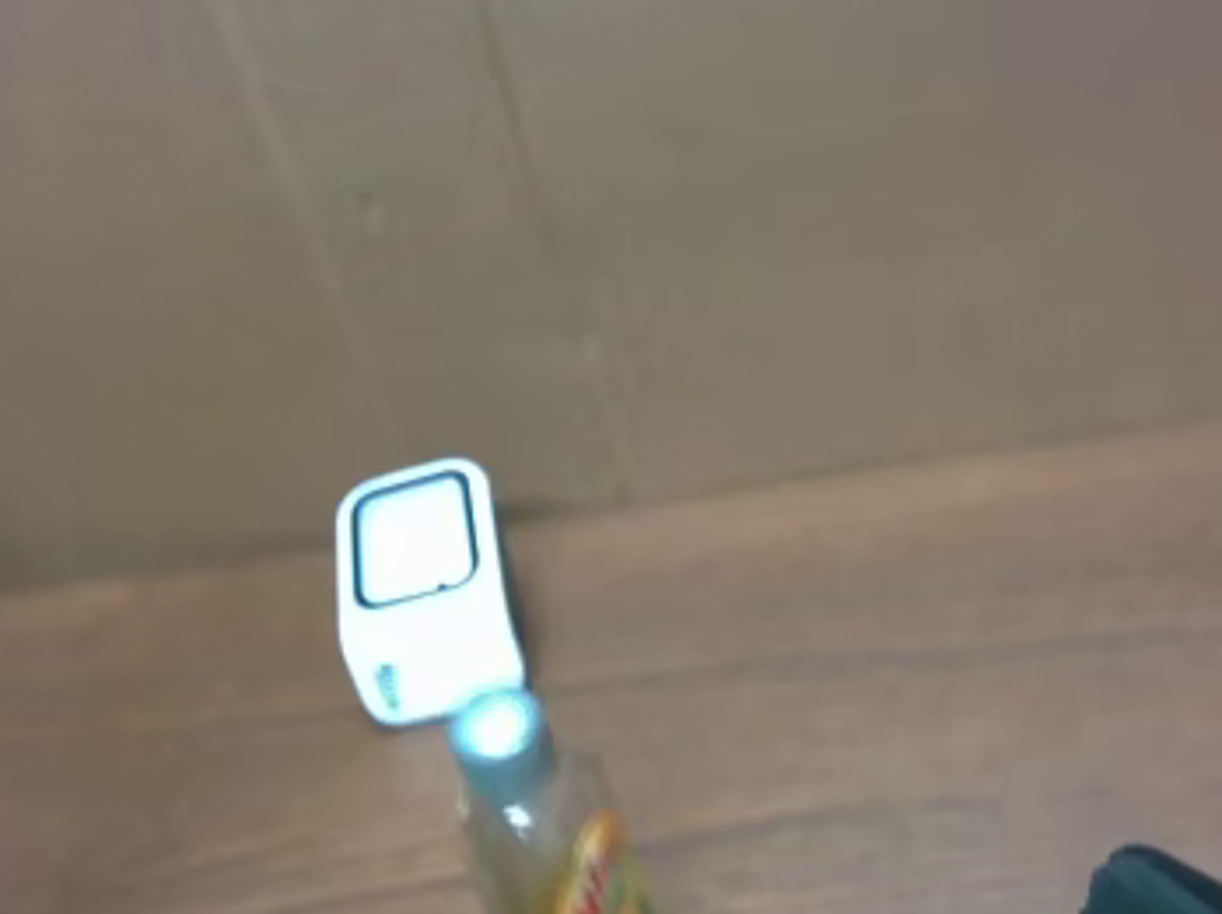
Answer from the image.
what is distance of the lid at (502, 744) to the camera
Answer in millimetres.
348
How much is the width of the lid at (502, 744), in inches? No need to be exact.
1
